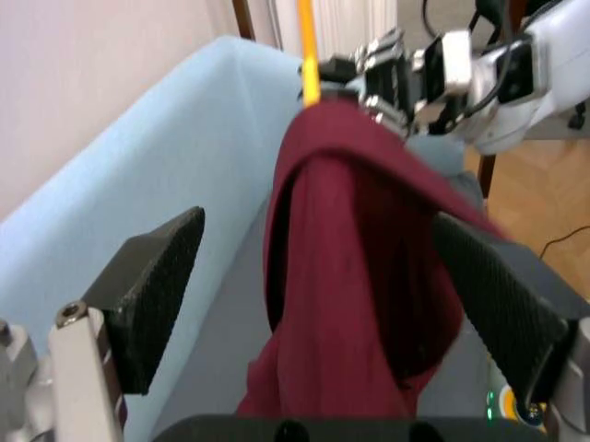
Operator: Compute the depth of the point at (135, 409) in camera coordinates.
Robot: Roughly 58.3 centimetres
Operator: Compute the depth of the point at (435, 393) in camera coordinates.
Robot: Roughly 50.6 centimetres
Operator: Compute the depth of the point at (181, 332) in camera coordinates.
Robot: Roughly 68.2 centimetres
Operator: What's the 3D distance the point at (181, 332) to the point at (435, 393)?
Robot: Roughly 53.0 centimetres
